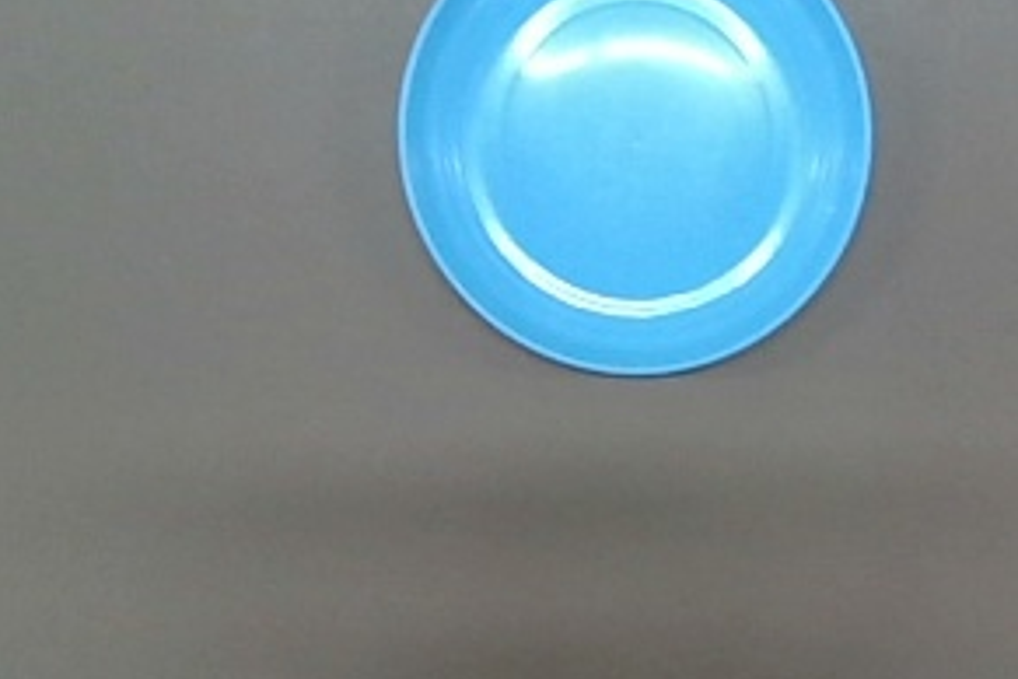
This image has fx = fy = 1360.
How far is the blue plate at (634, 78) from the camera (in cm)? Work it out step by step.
Actual span ≈ 19.5 cm
Edge pixels: (404, 134), (869, 134)
Span in pixels = 869 - 404 = 465 px
Distance from the camera = focal length * actual span / span in pixels = 1360 * 19.5 / 465 = 57.0 cm
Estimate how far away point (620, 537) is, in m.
0.62
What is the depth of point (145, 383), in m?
0.60
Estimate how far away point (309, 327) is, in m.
0.60
